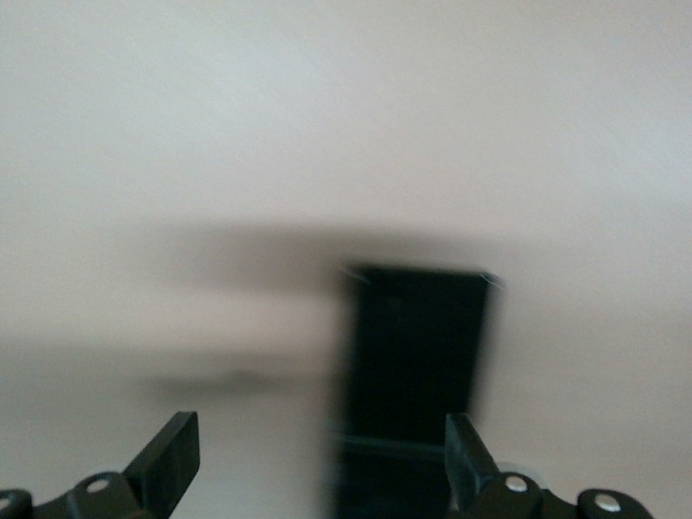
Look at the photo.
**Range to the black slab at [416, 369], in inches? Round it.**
9 in

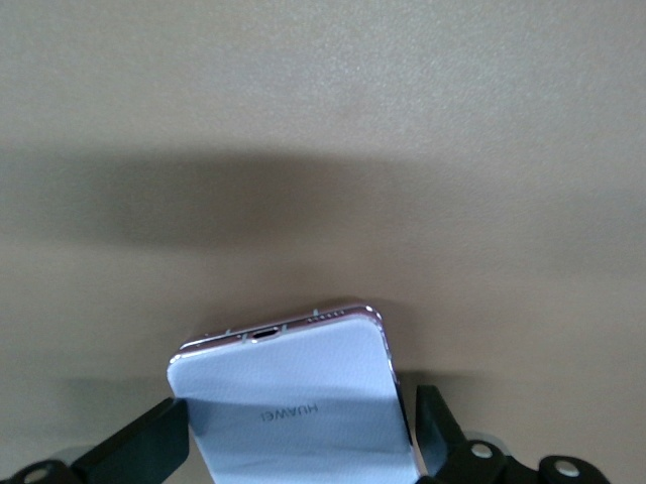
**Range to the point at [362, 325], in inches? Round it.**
5 in

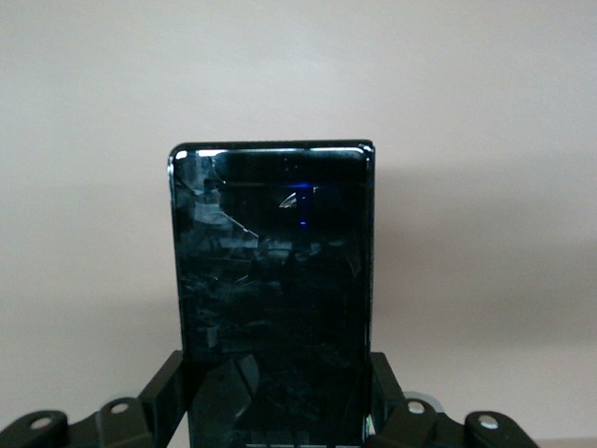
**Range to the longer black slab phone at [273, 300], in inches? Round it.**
6 in

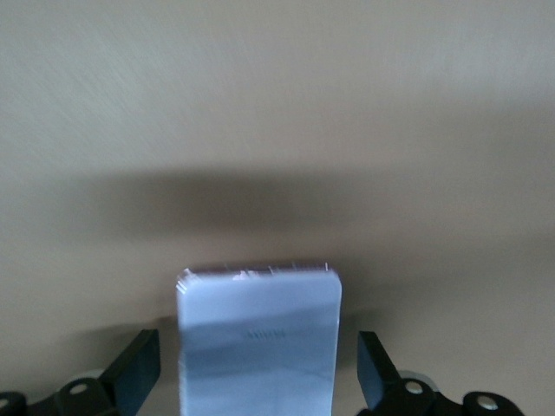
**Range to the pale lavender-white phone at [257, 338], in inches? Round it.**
6 in

